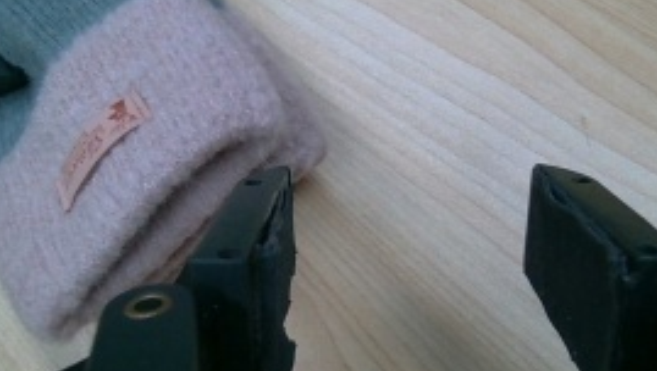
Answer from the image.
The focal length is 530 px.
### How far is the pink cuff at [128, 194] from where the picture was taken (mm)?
~127 millimeters

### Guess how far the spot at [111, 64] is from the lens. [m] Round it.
~0.14 meters

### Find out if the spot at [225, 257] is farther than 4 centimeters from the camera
Yes

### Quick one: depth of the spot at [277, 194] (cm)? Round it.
~9 centimeters

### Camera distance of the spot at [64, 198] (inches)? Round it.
~5 inches

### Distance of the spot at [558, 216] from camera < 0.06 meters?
No

